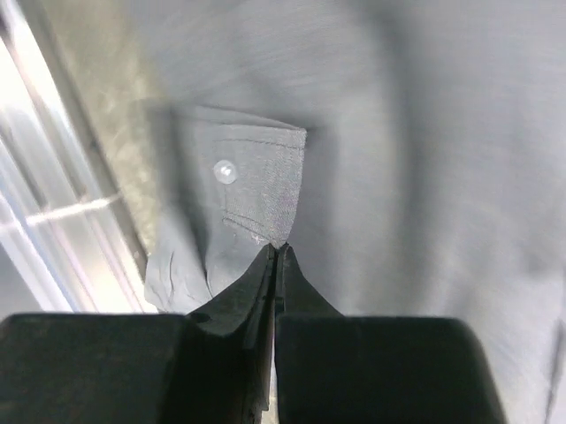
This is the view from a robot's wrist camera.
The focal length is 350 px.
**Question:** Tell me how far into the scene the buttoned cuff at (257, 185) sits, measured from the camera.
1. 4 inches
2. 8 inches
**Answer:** 2

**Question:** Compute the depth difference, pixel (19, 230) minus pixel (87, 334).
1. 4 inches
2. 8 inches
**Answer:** 2

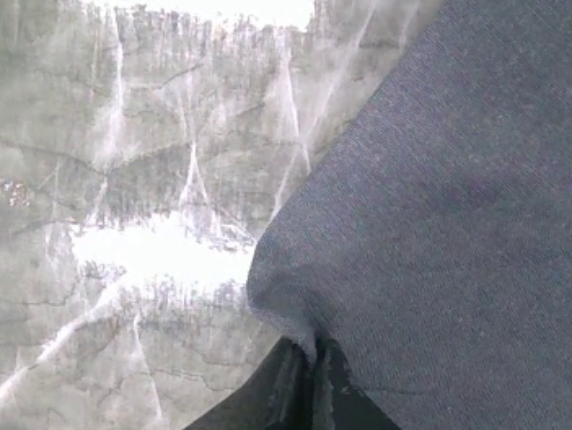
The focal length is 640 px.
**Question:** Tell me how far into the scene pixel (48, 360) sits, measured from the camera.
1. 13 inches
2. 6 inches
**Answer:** 2

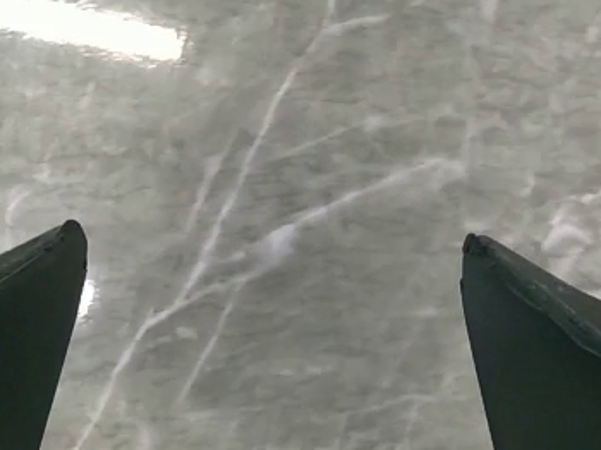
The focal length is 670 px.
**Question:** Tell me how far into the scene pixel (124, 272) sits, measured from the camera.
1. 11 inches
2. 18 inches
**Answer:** 1

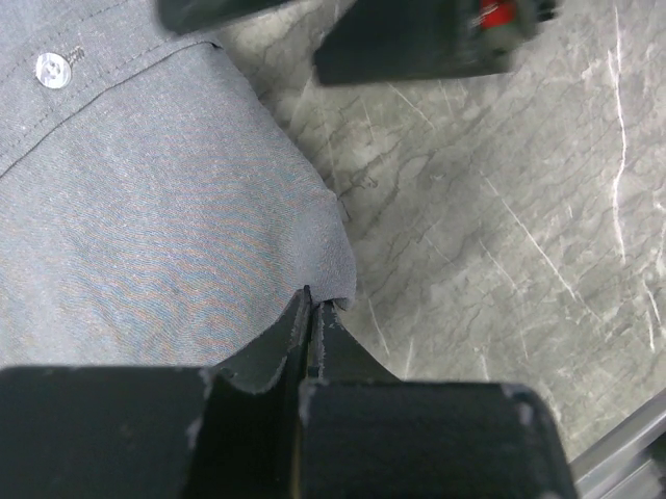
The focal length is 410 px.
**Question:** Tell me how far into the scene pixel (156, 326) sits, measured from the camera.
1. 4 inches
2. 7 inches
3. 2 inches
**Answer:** 2

